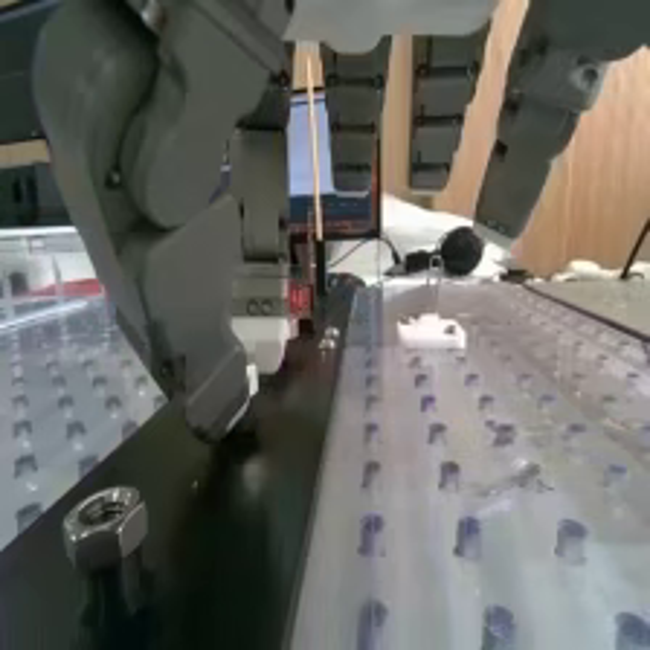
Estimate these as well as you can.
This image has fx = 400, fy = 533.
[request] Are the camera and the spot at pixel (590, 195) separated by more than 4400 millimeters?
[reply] No
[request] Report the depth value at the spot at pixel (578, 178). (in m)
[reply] 2.574 meters
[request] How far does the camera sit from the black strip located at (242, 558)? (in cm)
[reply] 8.6 centimeters
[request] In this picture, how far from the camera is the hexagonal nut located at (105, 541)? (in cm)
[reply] 6.9 centimeters
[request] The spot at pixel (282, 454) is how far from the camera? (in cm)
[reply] 12.5 centimeters
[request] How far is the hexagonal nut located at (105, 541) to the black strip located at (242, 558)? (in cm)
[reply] 2.8 centimeters
